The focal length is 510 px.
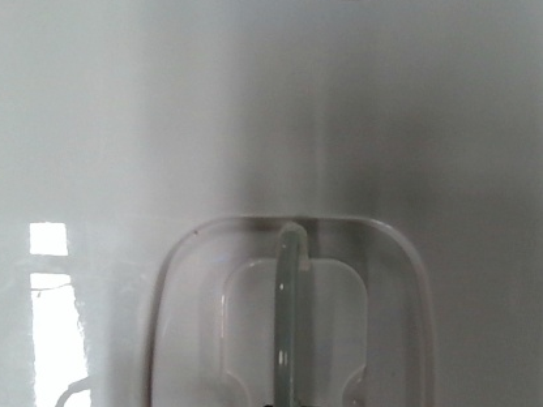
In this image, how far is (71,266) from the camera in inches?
7.79

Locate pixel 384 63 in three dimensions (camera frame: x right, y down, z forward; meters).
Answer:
(0.047, -0.058, 0.212)

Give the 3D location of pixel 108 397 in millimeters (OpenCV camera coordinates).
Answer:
(-62, 74, 194)

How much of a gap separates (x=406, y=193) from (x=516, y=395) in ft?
0.32

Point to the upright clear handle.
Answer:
(287, 321)

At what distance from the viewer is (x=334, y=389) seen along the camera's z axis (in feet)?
0.66

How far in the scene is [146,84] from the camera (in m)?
0.20

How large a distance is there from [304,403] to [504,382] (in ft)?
0.29

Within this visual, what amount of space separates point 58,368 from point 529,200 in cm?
20.3

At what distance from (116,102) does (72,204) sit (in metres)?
0.04

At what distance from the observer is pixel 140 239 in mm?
202

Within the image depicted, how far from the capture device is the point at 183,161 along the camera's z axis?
206 millimetres

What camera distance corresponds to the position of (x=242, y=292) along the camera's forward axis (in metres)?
0.20

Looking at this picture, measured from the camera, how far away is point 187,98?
8.16 inches

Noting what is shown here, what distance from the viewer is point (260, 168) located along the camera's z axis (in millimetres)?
208
